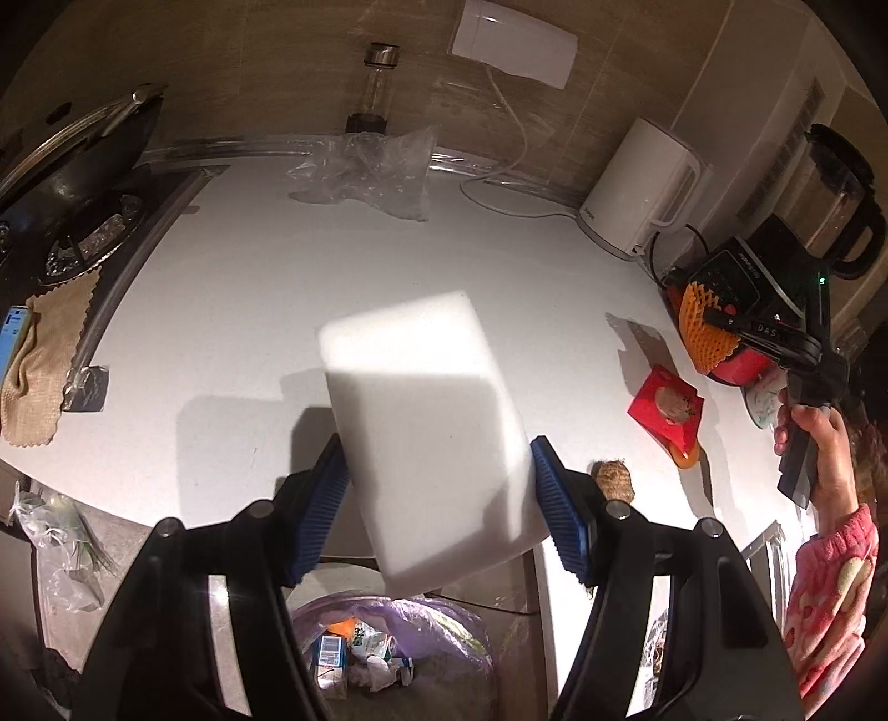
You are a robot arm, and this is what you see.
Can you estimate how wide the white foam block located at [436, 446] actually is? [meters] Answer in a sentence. Width-wise, the white foam block located at [436, 446] comes in at 0.06 meters.
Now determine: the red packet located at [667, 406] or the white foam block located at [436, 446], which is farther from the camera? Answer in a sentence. Comparing the white foam block located at [436, 446] and the red packet located at [667, 406], the more distant object is the red packet.
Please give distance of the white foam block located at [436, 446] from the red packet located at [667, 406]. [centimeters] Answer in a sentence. The 3D distance between the white foam block located at [436, 446] and the red packet located at [667, 406] comes to 35 centimeters.
